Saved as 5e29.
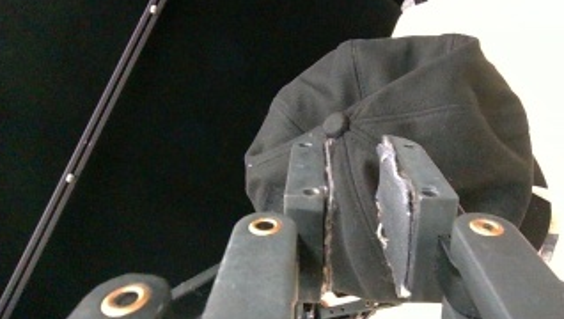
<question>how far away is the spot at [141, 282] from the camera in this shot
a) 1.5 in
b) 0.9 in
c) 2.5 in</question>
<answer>c</answer>
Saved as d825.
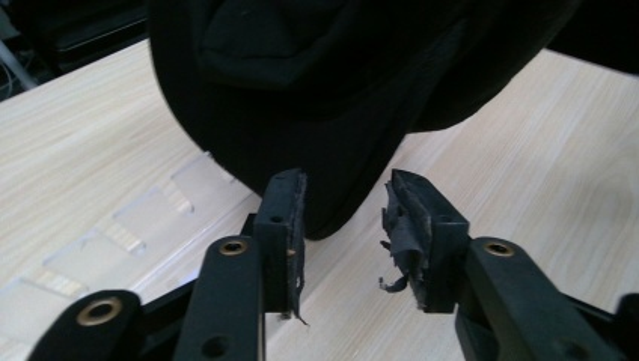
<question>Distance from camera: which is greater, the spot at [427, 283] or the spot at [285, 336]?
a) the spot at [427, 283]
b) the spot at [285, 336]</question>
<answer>b</answer>
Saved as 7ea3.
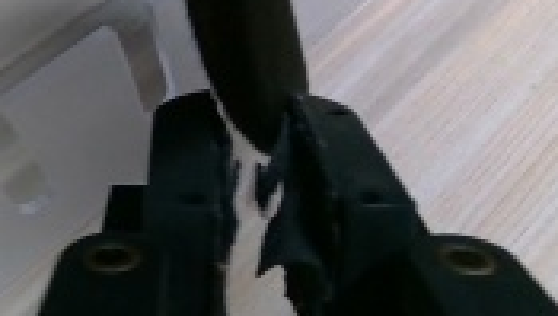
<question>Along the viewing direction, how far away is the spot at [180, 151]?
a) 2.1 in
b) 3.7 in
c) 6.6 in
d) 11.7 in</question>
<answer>b</answer>
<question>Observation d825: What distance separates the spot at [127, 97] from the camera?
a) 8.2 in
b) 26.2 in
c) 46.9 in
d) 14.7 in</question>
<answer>d</answer>
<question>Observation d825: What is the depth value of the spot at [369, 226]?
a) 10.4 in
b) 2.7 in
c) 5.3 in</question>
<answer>a</answer>
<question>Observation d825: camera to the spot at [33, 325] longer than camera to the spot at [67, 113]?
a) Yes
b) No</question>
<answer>b</answer>
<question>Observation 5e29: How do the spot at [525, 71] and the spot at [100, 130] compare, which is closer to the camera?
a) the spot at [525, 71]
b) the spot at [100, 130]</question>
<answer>a</answer>
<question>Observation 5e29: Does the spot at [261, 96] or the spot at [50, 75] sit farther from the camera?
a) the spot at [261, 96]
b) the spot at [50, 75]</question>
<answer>a</answer>
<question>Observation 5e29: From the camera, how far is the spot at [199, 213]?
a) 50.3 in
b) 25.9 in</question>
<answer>a</answer>
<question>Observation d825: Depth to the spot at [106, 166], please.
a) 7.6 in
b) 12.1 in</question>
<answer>b</answer>
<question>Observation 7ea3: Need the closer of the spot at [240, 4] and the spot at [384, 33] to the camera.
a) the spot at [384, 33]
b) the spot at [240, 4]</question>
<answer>b</answer>
